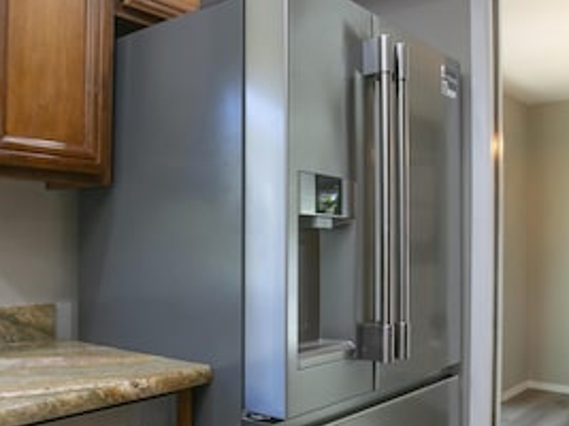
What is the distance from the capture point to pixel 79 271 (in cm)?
188

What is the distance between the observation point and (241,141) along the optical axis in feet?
4.60

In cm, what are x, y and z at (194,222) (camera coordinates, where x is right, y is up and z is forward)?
(-23, -3, 148)

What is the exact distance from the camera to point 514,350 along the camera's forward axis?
10.6 feet

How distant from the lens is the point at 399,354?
60.9 inches

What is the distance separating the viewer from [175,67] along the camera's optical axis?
1.55 metres

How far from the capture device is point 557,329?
3.31 m

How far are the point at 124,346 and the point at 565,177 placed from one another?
2700 millimetres

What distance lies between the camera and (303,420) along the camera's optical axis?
1371mm

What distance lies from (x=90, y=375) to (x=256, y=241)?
0.48 metres

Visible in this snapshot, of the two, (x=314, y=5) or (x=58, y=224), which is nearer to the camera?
(x=314, y=5)

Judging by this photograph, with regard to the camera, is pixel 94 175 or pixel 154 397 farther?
pixel 94 175

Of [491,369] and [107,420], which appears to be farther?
[491,369]

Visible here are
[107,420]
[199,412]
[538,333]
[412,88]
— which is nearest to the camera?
[107,420]

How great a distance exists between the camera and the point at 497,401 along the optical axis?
80.7 inches

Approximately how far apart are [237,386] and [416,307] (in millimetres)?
643

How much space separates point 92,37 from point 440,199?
113 centimetres

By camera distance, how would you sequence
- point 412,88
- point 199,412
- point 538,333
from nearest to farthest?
point 199,412, point 412,88, point 538,333

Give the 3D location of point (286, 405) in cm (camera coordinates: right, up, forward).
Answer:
(0, -42, 131)

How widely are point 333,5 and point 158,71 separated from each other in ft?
1.53

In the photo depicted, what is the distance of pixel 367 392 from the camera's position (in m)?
1.56

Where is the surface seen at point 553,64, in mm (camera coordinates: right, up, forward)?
(1397, 774, 3466)

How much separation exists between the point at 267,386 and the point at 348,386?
0.25 meters
